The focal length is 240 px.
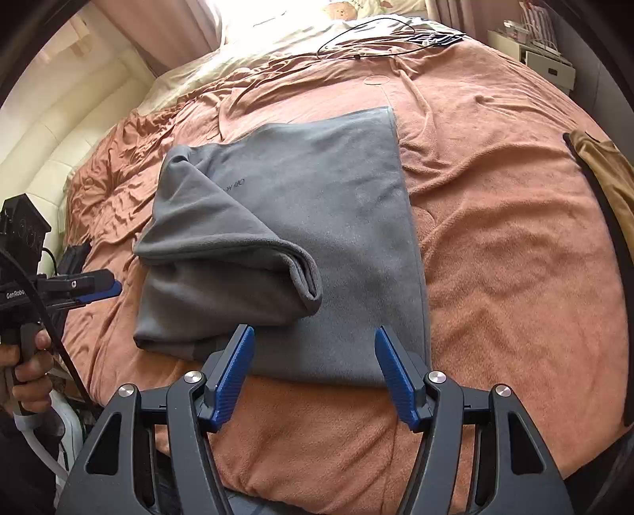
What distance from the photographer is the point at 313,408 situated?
0.190m

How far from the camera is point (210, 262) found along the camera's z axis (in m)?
0.242

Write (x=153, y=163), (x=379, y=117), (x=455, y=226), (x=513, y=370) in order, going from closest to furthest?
(x=513, y=370) < (x=455, y=226) < (x=379, y=117) < (x=153, y=163)

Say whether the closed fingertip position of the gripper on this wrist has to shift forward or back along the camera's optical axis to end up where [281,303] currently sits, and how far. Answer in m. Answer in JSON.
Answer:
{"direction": "forward", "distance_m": 0.081}

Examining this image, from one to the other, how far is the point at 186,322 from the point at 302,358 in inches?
5.14

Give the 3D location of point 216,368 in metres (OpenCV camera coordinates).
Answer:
(-0.038, 0.039, 0.088)

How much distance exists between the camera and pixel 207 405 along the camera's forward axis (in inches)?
2.82

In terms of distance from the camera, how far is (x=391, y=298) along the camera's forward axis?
8.15 inches

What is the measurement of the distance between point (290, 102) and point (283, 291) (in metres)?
0.467

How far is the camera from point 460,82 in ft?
1.186

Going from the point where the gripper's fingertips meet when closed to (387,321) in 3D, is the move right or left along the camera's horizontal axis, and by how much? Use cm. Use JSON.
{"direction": "right", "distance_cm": 5.7}

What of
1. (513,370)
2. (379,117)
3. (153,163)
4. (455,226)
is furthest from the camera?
(153,163)

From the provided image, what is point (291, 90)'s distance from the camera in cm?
49.5

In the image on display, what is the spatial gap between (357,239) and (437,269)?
0.272 feet

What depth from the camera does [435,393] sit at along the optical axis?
0.073 m

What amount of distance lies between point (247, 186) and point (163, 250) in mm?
147

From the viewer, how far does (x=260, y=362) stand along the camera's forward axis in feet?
0.697

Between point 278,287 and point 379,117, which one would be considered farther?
point 379,117

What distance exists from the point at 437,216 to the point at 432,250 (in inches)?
1.66

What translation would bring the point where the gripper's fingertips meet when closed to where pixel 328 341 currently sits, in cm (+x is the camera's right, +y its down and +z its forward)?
(1.0, 2.4, 7.5)

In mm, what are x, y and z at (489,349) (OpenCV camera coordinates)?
(140, 66, 163)

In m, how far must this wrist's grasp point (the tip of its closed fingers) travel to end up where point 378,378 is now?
0.084

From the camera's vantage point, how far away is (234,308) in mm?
222

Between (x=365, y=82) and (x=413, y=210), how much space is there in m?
0.394

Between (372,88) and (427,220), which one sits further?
(372,88)

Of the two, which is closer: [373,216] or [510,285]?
[510,285]

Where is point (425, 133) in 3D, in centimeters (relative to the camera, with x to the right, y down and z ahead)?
(15.9, -19.4, 30.7)
